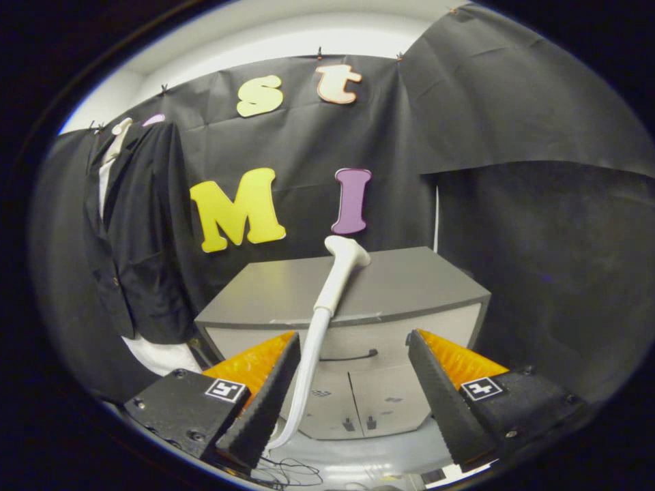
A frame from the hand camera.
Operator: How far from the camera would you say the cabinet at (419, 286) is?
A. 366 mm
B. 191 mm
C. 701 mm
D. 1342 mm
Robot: A
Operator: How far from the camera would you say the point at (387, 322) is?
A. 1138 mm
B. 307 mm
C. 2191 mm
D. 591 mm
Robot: B
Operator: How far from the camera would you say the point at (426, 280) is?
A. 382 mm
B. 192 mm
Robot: A
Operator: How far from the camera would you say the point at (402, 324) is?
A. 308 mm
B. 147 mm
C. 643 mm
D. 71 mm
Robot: A
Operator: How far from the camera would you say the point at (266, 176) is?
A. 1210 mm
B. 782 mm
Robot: B
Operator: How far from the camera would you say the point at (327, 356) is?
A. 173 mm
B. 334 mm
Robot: B
